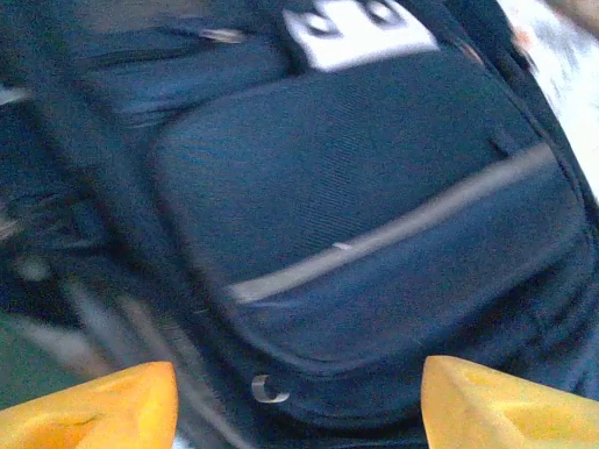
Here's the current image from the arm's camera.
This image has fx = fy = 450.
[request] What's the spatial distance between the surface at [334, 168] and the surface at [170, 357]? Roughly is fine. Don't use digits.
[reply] thirteen centimetres
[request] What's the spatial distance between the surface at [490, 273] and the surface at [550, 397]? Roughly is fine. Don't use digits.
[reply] seventeen centimetres
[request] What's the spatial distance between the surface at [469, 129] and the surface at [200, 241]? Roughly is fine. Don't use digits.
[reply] eighteen centimetres
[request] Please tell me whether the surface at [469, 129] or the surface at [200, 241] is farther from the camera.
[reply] the surface at [469, 129]
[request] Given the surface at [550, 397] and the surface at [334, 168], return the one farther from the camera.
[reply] the surface at [334, 168]
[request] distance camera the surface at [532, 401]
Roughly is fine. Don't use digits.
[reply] seven centimetres
